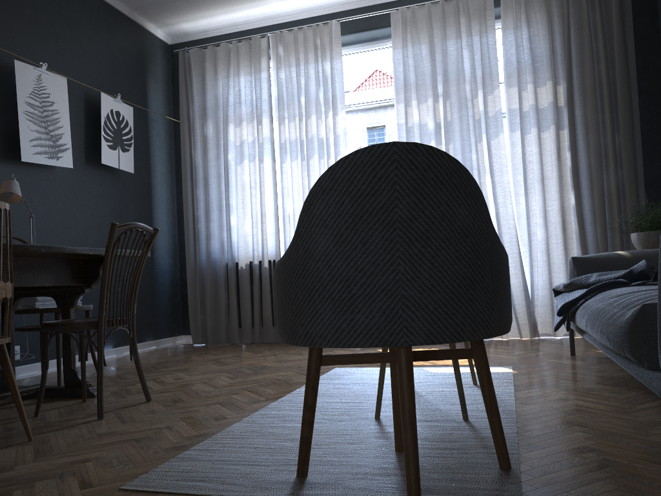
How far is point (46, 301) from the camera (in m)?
3.47
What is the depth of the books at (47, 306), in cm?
346.2
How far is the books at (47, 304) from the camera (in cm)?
346.1
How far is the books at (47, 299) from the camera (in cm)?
347.0
